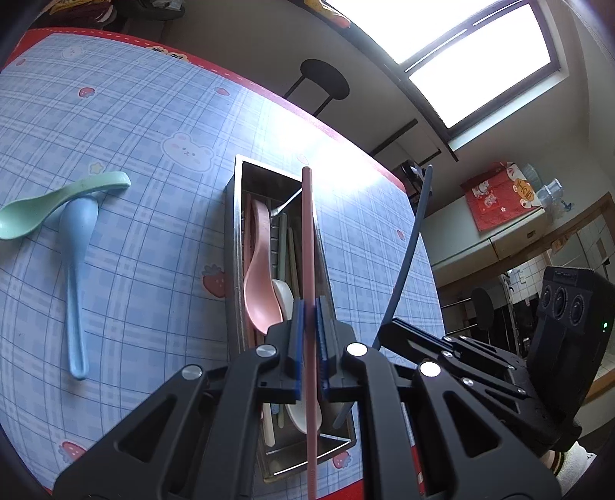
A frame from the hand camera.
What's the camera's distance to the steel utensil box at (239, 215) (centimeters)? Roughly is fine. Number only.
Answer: 19
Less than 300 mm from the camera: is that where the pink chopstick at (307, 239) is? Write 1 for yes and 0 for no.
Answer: 1
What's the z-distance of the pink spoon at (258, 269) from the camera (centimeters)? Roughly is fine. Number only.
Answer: 21
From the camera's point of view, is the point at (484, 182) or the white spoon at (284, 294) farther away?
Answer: point at (484, 182)
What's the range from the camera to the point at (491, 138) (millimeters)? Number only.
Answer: 1203
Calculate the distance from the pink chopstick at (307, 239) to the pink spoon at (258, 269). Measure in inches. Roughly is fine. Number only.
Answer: 3
